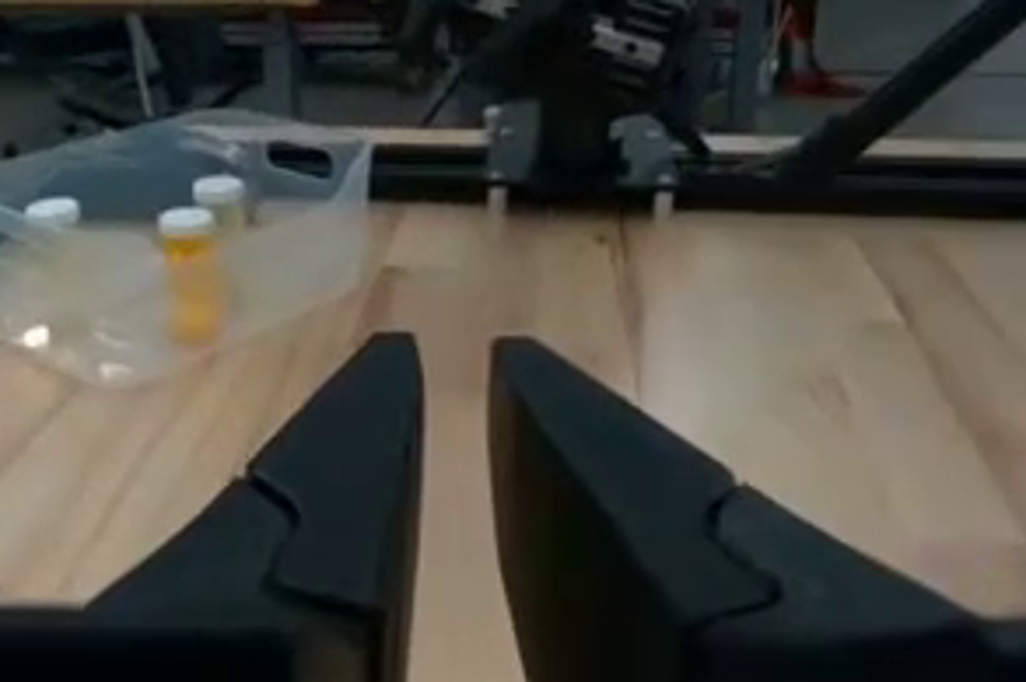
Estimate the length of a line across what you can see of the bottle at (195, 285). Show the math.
Actual span ≈ 6.8 cm
Edge pixels: (185, 207), (203, 342)
Span in the image = √((203 - 185)² + (342 - 207)²) = 136 px
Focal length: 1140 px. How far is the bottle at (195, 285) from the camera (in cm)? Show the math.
Depth = focal length × actual span / span in the image = 1140 × 6.8 / 136 = 57.0 cm
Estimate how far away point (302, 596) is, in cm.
6.0
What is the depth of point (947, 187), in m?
0.71
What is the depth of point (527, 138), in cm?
76.1
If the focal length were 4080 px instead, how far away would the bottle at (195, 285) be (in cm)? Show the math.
Depth = focal length × actual span / span in the image = 4080 × 6.8 / 136 = 204.0 cm
